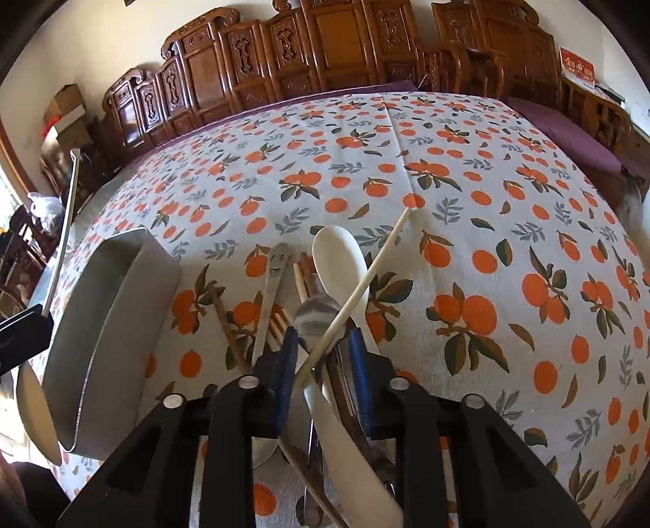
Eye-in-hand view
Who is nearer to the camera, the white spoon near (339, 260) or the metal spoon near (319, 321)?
the metal spoon

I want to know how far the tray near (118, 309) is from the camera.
13.4 cm

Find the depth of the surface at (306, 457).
10.7 cm

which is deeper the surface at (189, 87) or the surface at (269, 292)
the surface at (189, 87)

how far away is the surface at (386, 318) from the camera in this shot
14.7 cm

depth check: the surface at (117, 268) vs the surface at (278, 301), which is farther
the surface at (117, 268)

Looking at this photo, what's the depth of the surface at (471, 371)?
11.5 cm

